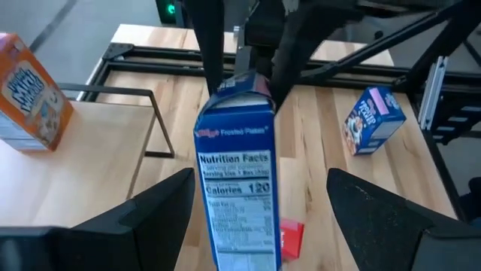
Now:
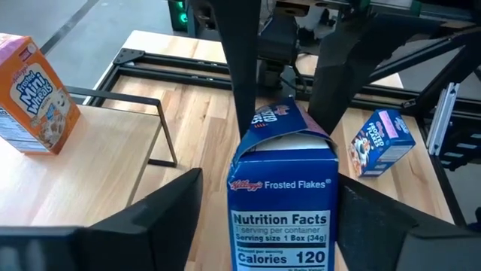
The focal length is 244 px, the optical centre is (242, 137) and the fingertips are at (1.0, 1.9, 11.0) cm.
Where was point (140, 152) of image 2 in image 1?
[137, 145]
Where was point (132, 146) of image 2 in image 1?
[128, 139]
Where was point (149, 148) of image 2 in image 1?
[145, 141]
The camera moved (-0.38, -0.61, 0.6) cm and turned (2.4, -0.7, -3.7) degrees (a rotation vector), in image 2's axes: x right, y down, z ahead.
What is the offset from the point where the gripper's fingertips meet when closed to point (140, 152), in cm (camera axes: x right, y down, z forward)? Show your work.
Match in image 1: (137, 145)
Lens distortion: small
Corrected for the turn = (137, 145) rotated by (-2.4, 0.7, 3.7) degrees = (140, 148)
Parallax in y = 148 - 152 = -4 px, too small to triangulate
Estimated depth ≈ 31.2 cm
Right of the camera = (x - centre x) · depth / focal length = (140 - 242) · 31.2 / 244 = -13.0 cm
Down from the camera = (y - centre y) · depth / focal length = (152 - 137) · 31.2 / 244 = 1.9 cm
From the fingertips = (right, down, depth) - fingertips = (-13.0, 1.9, 31.2) - (1.0, 1.9, 11.0) = (-14.0, 0.0, 20.2) cm
If I closed now, would that point be between the fingertips? no
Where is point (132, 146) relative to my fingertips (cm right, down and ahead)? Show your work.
Match in image 1: (128, 139)
Lens distortion: small
Corrected for the turn = (128, 139) rotated by (-2.4, 0.7, 3.7) degrees = (131, 142)
Parallax in y = 142 - 146 = -4 px, too small to triangulate
Estimated depth ≈ 31.6 cm
Right of the camera = (x - centre x) · depth / focal length = (132 - 242) · 31.6 / 244 = -14.2 cm
Down from the camera = (y - centre y) · depth / focal length = (146 - 137) · 31.6 / 244 = 1.2 cm
From the fingertips = (right, down, depth) - fingertips = (-14.2, 1.2, 31.6) - (1.0, 1.9, 11.0) = (-15.2, -0.7, 20.6) cm
If I closed now, would that point be between the fingertips? no
